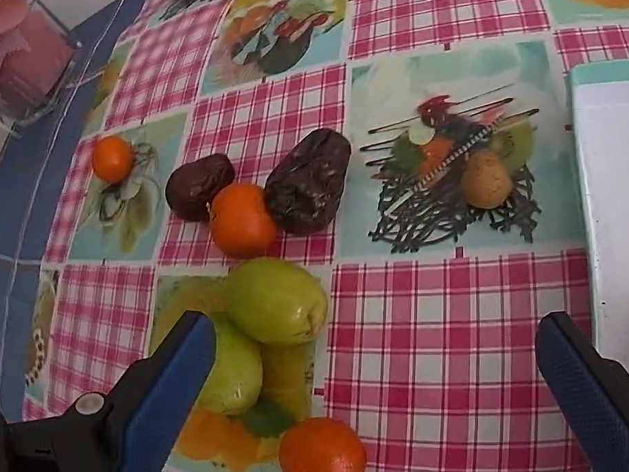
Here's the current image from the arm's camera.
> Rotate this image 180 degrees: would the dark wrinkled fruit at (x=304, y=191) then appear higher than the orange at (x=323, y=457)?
no
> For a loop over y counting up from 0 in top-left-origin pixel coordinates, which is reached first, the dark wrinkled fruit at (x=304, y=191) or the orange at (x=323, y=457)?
the dark wrinkled fruit
